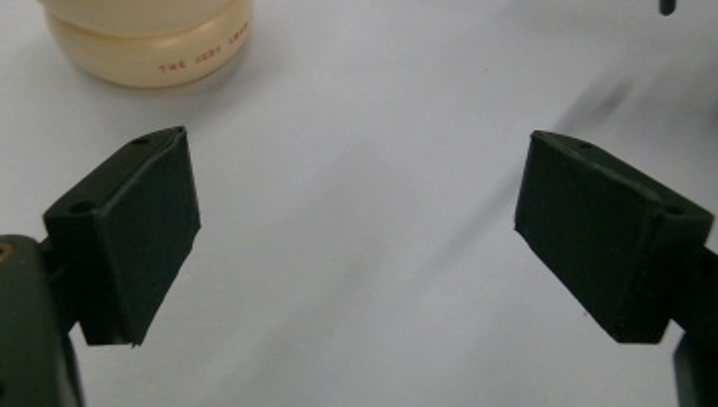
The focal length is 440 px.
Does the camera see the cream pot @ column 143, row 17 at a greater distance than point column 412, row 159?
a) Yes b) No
b

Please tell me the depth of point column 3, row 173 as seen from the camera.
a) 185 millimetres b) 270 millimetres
a

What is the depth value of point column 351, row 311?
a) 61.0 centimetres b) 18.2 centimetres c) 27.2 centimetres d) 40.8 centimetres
b

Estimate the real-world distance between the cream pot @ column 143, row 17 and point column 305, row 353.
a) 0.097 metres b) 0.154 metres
b

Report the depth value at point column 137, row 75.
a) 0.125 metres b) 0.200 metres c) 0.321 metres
b

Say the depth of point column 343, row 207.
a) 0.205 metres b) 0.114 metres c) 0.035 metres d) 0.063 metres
a

